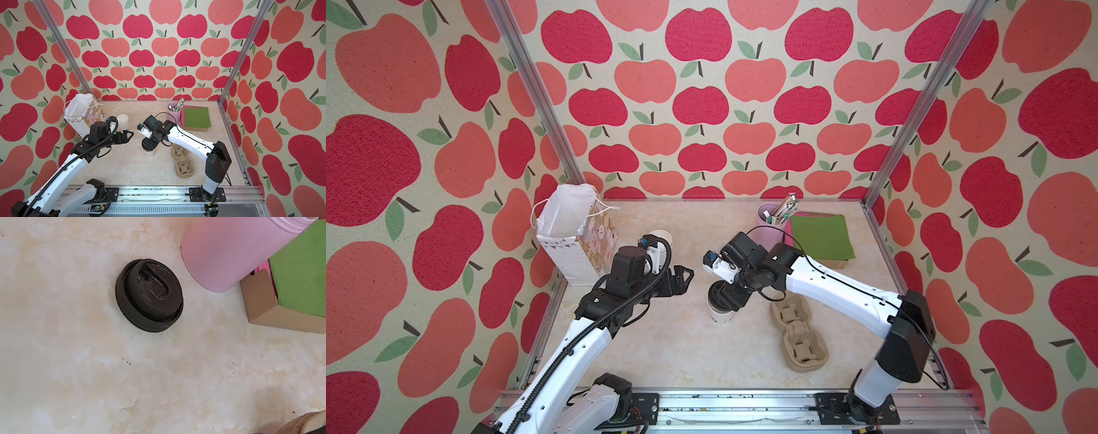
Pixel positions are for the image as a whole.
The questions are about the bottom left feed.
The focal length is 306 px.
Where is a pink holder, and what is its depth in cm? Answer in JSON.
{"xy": [237, 240], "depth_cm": 38.2}
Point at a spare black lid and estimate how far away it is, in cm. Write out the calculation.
Location: (148, 294)
Edge pixels: (126, 318), (172, 271)
Span in the image = √((172 - 126)² + (318 - 271)²) = 66 px
True span ≈ 8.5 cm
Distance = focal length · true span / span in the image = 306 · 8.5 / 66 = 39.4 cm
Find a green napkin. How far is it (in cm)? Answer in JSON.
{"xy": [313, 282], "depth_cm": 55.3}
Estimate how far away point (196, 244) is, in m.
0.429
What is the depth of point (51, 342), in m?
0.314
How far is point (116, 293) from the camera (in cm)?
37.2
